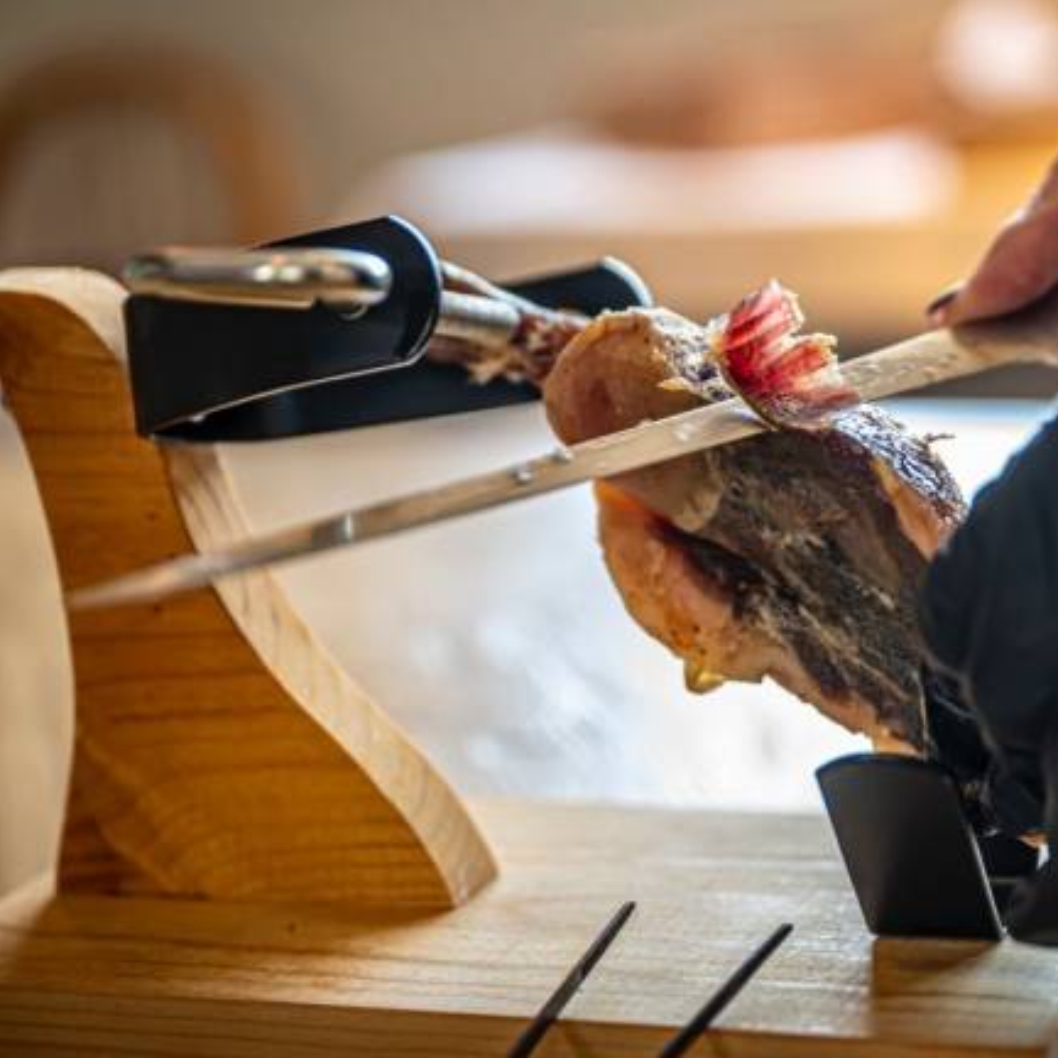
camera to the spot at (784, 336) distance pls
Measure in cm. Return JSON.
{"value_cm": 65.5}
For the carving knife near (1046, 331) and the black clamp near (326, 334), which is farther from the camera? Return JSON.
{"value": "carving knife"}
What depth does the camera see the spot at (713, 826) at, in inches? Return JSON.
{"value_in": 29.6}
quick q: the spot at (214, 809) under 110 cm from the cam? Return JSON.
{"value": true}
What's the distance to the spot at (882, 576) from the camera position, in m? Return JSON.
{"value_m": 0.667}
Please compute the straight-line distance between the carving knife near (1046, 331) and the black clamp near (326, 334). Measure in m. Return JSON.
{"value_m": 0.194}
